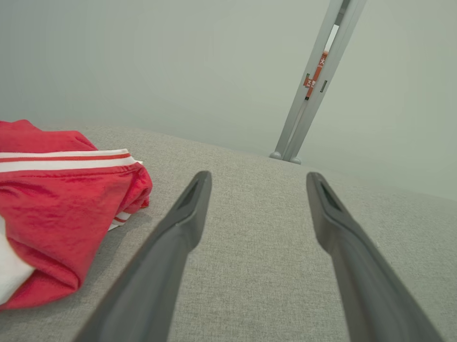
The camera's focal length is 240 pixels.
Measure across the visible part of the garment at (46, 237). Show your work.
True span ≈ 12.3 cm
Edges: (46, 132), (46, 302)
Span in pixels = 302 - 132 = 170 px
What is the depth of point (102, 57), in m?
0.618
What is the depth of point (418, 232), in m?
0.375
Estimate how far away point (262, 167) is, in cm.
41.7
